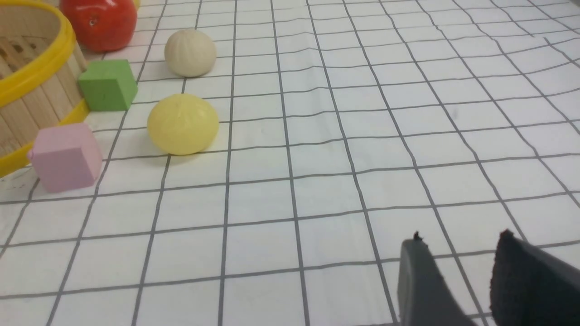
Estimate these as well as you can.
Holding the camera still, in which sideways direction must the yellow bun @ x=183, y=124 be moved to be centred in the image?
Answer: right
Assess: is the beige bun @ x=190, y=52 too wide for a finger spread of 8 centimeters? (Y/N)
Answer: N.
Down or up in the picture: which way must the beige bun @ x=190, y=52 go to end up at the yellow bun @ x=183, y=124?
Answer: down
